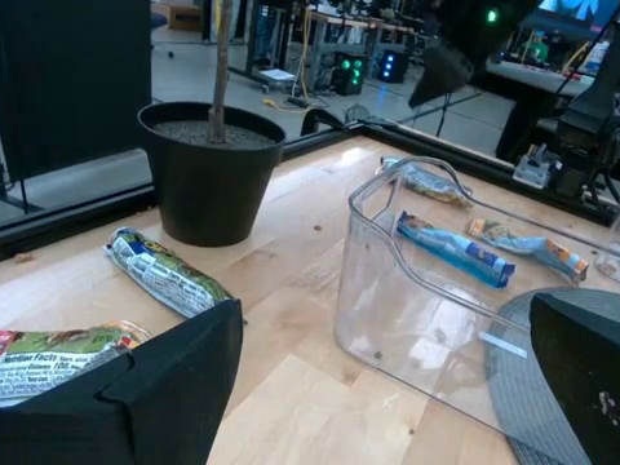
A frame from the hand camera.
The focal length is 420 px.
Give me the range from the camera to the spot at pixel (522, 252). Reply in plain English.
The depth is 18.5 in.
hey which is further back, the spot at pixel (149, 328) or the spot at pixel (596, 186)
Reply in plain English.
The more distant is the spot at pixel (596, 186).
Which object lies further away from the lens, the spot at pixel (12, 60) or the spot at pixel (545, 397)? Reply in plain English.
That's the spot at pixel (12, 60).
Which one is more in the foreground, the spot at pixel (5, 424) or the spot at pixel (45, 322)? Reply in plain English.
Should be the spot at pixel (5, 424).
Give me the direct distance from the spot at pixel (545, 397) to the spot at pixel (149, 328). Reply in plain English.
Approximately 11.3 in.
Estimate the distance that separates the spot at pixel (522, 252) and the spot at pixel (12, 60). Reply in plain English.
About 84.8 in.
